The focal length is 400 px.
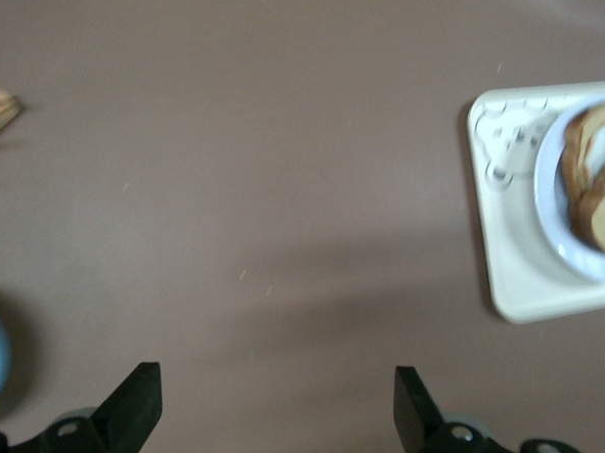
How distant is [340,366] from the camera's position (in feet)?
1.400

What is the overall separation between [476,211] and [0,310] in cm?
51.4

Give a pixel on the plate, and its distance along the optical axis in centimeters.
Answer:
(552, 207), 45.8 centimeters

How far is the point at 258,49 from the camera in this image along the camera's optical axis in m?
0.436

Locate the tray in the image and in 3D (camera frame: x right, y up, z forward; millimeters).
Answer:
[506,275], at (240, -58, 463)

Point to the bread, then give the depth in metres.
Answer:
(603, 197), 0.418 metres

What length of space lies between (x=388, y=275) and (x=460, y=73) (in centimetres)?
25.6

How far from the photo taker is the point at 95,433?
0.106m

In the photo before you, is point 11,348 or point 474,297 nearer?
point 11,348

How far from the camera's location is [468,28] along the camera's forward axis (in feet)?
1.566

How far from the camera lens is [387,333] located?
1.434ft

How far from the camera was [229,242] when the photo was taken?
41.7cm

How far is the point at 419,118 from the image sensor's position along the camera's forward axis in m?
0.460

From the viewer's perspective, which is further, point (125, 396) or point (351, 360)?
point (351, 360)

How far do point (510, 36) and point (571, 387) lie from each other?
433 mm

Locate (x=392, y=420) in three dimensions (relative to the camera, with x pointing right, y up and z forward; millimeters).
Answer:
(100, -216, 431)

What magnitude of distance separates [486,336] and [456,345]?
1.57 inches

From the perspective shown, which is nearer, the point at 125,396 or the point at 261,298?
the point at 125,396

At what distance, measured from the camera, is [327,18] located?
1.478 feet

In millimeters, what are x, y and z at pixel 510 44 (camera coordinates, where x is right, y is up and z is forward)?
(253, 222, 485)
